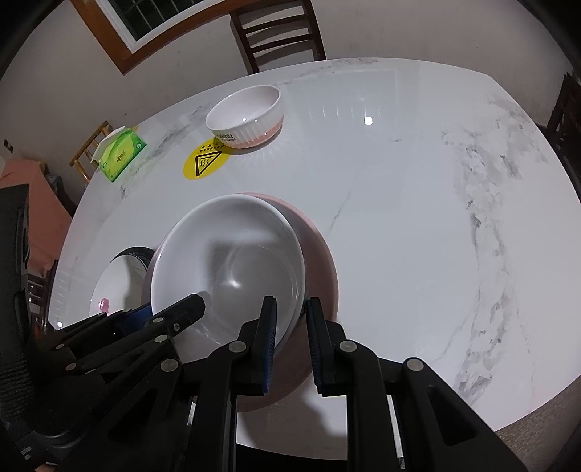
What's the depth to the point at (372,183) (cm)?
23.1 cm.

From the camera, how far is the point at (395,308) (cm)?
17.7 cm or so.

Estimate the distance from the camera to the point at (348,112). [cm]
That's 29.2 cm.

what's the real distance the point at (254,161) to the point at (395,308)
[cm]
Best guess: 25.2 cm.

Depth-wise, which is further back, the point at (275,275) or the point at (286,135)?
The farther one is the point at (286,135).

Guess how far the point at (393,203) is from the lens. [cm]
Close to 21.5 cm.

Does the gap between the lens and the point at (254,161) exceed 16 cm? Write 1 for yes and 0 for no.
1

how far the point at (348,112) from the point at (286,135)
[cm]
10.5 cm

